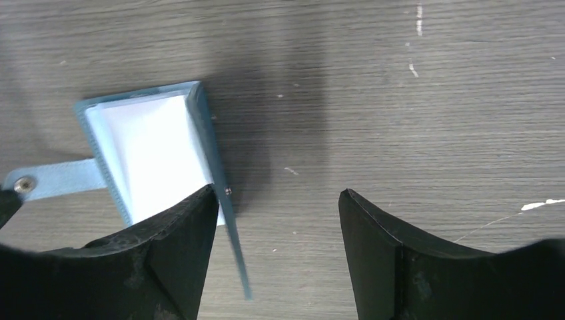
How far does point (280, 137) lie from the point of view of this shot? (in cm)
About 19 cm.
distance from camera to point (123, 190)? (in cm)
About 19 cm.
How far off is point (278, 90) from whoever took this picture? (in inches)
About 7 in.
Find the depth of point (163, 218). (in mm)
About 99 mm.
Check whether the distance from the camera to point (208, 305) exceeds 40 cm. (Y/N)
N.
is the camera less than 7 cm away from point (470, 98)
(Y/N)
N.
